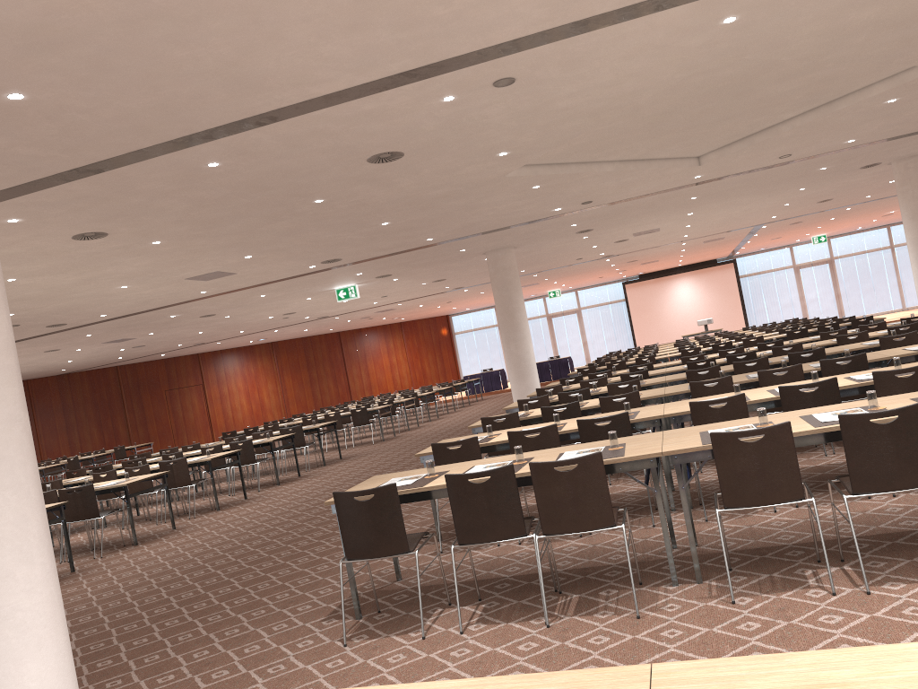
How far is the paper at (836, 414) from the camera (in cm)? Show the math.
Edge pixels: (813, 417), (866, 410)
True size ≈ 33.3 cm
Size in the image = √((866 - 813)² + (417 - 410)²) = 53 px
Focal length ≈ 790 px
Depth = focal length × true size / size in the image = 790 × 33.3 / 53 = 496.4 cm
